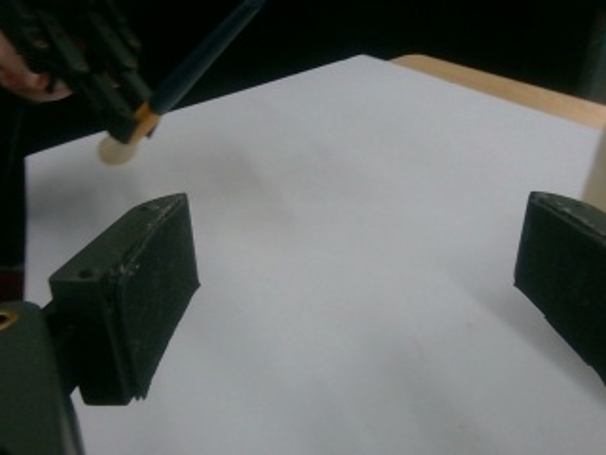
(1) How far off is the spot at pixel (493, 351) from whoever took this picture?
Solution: 212 mm.
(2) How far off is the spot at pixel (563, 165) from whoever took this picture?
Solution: 335 mm.
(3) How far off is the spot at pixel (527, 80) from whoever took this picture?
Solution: 1289 mm.
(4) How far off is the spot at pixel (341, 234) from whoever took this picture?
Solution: 312 mm.
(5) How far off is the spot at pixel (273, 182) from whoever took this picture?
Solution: 387 mm.
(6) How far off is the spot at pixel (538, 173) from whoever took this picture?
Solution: 332 mm.
